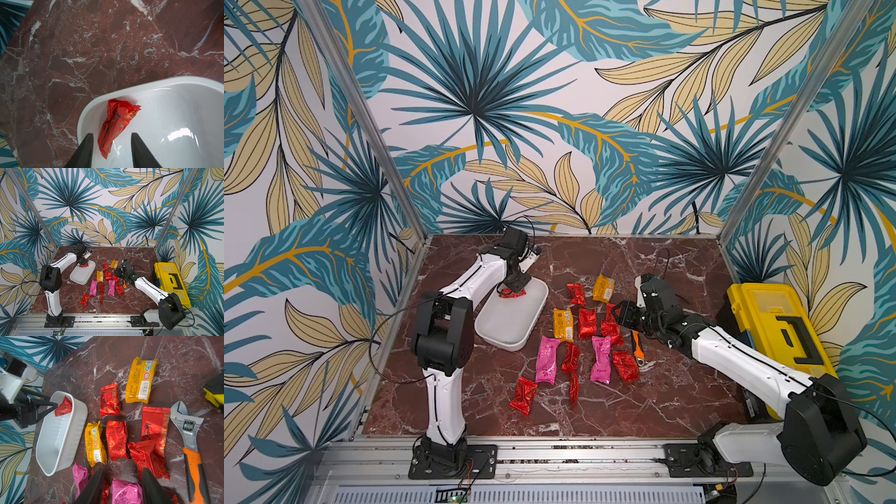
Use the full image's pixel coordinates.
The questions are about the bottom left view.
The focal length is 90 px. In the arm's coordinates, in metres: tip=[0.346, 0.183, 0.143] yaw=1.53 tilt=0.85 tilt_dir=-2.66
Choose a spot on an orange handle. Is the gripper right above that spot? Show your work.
Orange handle: pixel (194, 467)
Where the gripper would land: (147, 460)
Gap right in the image ≈ 0.070 m
Gap up in the image ≈ -0.009 m
Image right, in the arm's axes = (cos(yaw), sin(yaw)) = (cos(1.53), sin(1.53)) = (0.041, 0.999)
Image up, in the arm's axes = (-sin(yaw), cos(yaw)) = (-0.999, 0.041)
Move = gap right × image right + gap up × image up = 0.070 × (0.041, 0.999) + (-0.009) × (-0.999, 0.041) = (0.012, 0.070) m
New position = tip + move = (0.346, 0.183) + (0.012, 0.070) = (0.358, 0.253) m
Length of the move = √(0.012² + 0.070²) = 0.071 m
Lined up (within 0.02 m)? 0.071 ≥ 0.02, so no
